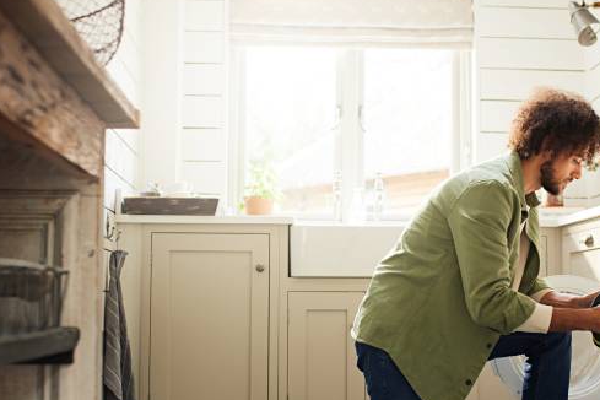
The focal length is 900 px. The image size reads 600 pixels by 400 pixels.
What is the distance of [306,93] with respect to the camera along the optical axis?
4.37 metres

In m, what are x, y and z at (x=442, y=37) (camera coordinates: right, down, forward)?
(0.68, -0.77, 4.27)

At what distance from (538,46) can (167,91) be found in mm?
1744

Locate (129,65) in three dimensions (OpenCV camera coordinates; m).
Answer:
(-0.69, -0.54, 3.75)

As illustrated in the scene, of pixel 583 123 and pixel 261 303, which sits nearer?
pixel 583 123

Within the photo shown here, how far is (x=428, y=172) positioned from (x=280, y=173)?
0.72 meters

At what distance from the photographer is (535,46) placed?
4.24m

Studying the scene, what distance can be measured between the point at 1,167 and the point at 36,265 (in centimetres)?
26

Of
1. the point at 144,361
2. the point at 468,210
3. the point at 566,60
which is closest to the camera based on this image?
the point at 468,210

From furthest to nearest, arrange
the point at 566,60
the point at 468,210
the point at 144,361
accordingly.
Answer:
1. the point at 566,60
2. the point at 144,361
3. the point at 468,210

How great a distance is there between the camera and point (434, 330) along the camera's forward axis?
2.27 metres

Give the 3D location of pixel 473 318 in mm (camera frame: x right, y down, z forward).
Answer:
(426, 292, 2180)

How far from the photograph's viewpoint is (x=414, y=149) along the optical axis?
4.35 meters

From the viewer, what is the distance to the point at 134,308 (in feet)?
11.5

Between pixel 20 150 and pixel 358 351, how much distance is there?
1.24 meters

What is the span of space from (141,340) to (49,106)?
244 cm

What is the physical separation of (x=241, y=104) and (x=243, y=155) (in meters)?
0.24

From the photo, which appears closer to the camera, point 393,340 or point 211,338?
point 393,340

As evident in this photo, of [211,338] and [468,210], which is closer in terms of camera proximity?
[468,210]

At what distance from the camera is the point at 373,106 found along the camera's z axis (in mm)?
4369

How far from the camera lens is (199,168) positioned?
4.15 meters

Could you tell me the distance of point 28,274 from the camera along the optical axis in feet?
4.33

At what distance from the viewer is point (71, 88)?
1.31 metres
